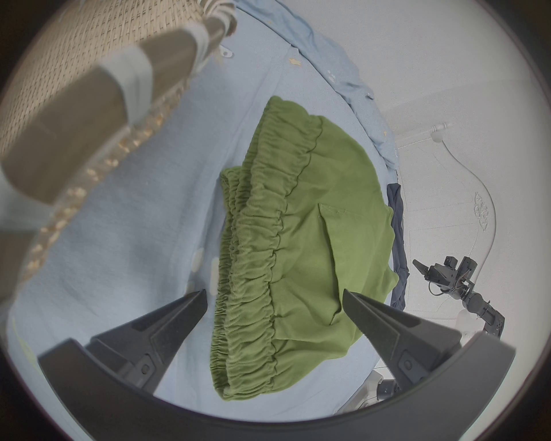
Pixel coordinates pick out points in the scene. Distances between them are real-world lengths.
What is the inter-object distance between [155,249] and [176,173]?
48 mm

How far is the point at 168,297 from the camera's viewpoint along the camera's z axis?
0.069 m

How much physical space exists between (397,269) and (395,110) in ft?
5.282

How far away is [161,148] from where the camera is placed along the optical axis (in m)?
0.075

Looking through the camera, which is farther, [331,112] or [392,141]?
[392,141]

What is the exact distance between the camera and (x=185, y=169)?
0.085 meters

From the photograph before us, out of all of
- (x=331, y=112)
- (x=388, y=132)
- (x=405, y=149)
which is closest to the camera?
(x=331, y=112)

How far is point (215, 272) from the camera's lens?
3.56 inches

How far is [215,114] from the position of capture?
0.336ft

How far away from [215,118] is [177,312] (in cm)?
13.7

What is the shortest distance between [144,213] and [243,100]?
0.448 feet

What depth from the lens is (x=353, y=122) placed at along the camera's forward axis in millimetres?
366

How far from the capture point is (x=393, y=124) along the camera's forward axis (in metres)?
1.028

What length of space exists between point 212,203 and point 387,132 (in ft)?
2.679

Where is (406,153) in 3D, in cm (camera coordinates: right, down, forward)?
(102.2, -52.3, 85.8)

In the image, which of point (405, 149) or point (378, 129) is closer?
point (378, 129)

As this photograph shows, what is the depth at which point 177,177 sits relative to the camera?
81mm

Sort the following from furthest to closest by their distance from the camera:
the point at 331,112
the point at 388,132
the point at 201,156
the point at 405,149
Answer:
the point at 405,149 → the point at 388,132 → the point at 331,112 → the point at 201,156

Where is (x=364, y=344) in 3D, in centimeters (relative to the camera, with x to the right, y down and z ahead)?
(22.0, 30.5, 26.2)

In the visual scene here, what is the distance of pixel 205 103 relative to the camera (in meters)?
0.097

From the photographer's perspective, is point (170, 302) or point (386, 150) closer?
point (170, 302)

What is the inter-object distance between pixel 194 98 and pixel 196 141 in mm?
45

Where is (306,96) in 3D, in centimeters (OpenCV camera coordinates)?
(5.5, -21.9, 21.1)
